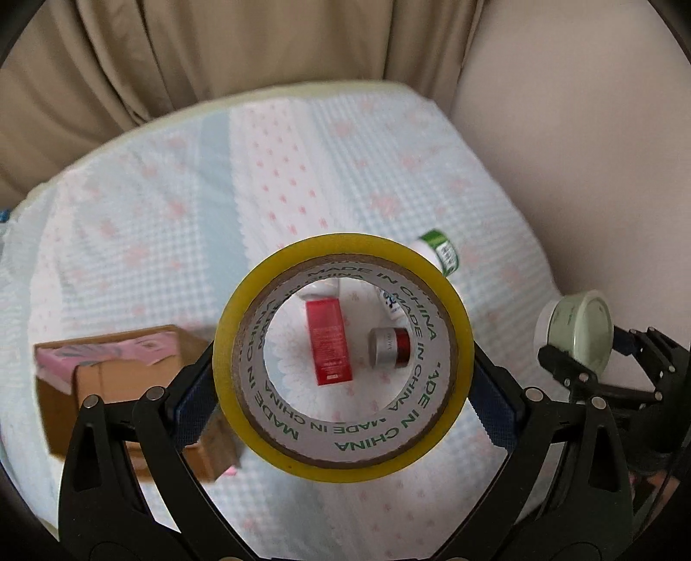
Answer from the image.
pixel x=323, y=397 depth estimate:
29.0 centimetres
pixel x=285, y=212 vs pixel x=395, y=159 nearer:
Pixel x=285, y=212
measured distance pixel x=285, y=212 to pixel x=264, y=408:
35.7 centimetres
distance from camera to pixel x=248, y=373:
9.4 centimetres
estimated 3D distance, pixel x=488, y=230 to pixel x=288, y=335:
38.1 centimetres
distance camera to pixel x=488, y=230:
43.2 centimetres
